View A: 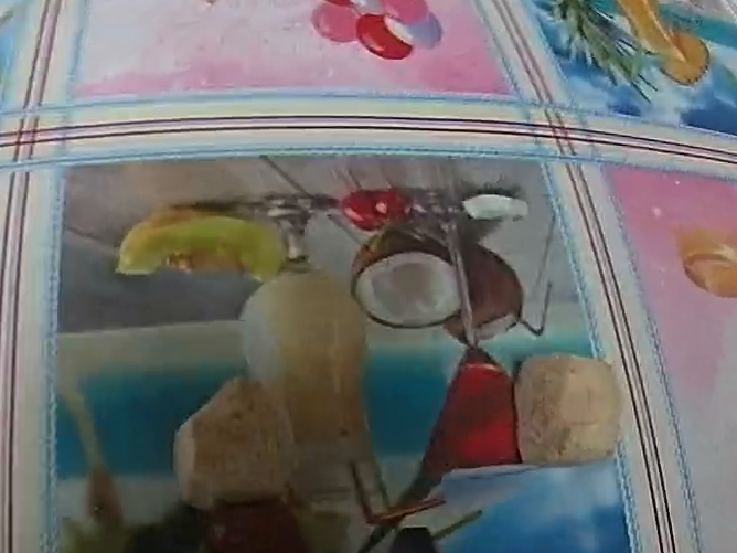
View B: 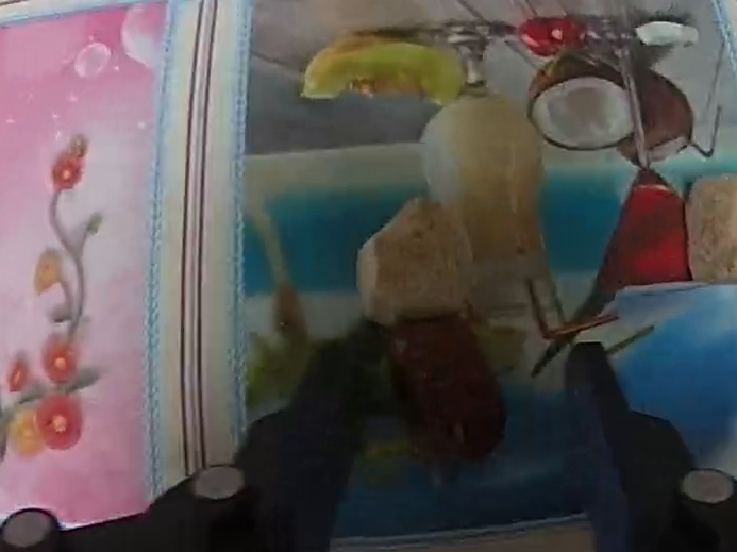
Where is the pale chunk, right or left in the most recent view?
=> right
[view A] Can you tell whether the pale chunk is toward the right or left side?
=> right
